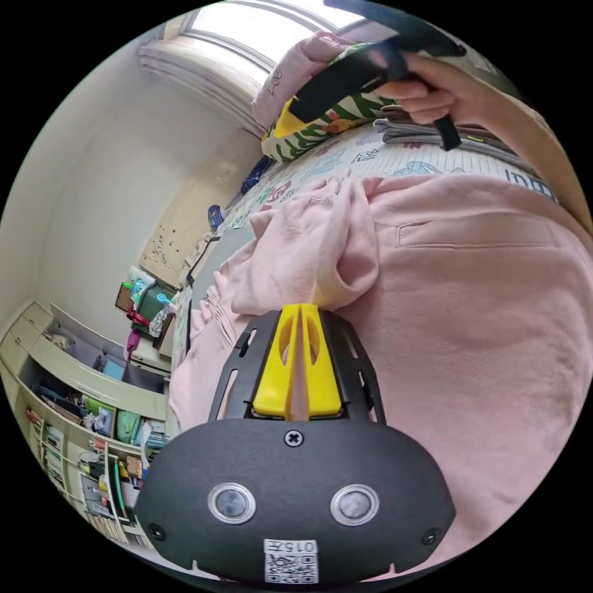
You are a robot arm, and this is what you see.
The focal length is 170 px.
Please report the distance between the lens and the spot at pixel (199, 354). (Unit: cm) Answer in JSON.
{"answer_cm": 36.3}
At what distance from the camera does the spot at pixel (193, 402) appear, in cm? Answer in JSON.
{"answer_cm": 29.0}
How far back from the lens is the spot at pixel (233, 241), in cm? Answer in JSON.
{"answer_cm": 70.3}
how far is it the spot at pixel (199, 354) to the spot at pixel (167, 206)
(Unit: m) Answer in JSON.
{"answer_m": 2.057}
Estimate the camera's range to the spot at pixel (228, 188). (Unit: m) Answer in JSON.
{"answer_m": 1.650}
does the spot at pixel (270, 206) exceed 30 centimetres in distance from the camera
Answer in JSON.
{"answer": true}
